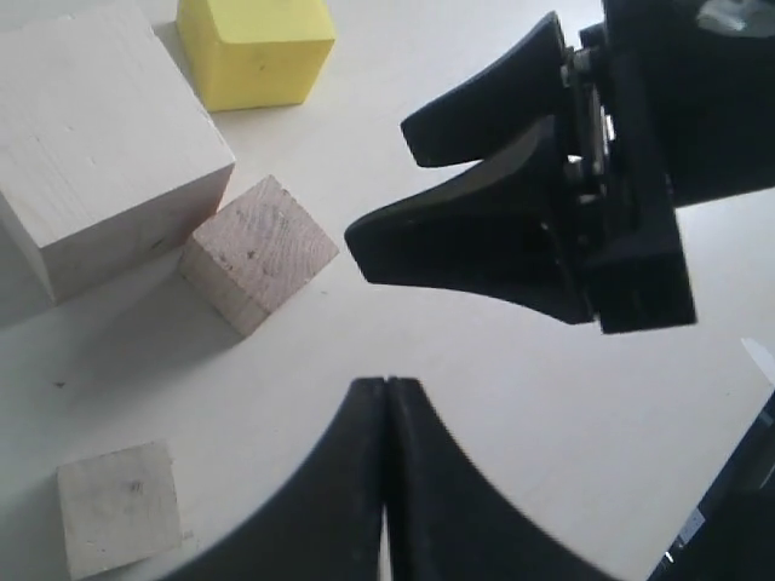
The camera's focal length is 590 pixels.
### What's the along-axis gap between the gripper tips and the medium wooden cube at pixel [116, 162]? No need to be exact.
Estimated 12 centimeters.

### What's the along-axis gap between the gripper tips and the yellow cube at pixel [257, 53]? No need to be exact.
Estimated 21 centimeters.

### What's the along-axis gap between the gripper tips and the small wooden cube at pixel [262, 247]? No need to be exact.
Estimated 15 centimeters.

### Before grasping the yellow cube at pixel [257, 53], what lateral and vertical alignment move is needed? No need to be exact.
The move is 6 centimeters to the left and 7 centimeters up.

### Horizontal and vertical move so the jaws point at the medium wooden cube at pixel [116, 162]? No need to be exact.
10 centimeters to the left and 3 centimeters up should do it.

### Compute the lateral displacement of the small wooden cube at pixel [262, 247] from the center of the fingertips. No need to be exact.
6 centimeters to the left to line up with the small wooden cube at pixel [262, 247].

